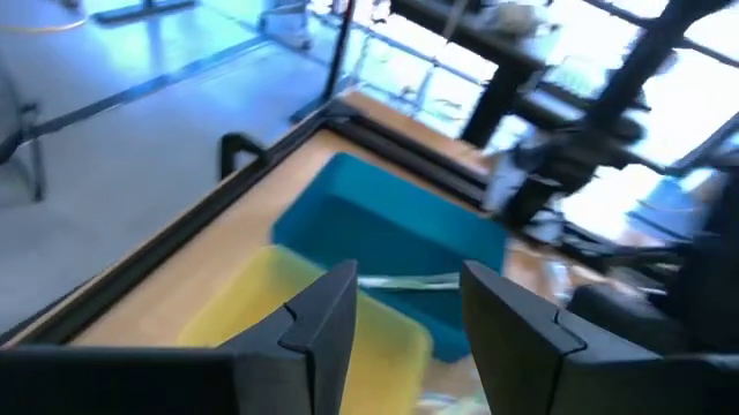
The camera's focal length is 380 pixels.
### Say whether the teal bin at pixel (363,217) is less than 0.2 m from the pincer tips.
No.

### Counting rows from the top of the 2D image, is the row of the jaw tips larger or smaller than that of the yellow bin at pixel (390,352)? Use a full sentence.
The row number is smaller for the jaw tips.

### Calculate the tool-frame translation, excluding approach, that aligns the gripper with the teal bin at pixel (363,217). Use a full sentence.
In the end effector's frame, pointing the fingers straight at the teal bin at pixel (363,217) calls for a shift of 2.5 cm to the left and 13.0 cm down.

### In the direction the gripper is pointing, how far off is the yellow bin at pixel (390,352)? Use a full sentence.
Projected onto the approach axis, the distance from the fingertips to the yellow bin at pixel (390,352) comes to 21.8 cm.

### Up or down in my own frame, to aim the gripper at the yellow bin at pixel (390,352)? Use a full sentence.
To aim directly at the yellow bin at pixel (390,352), the end effector must shift, in its own frame, down.

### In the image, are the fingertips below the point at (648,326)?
No.

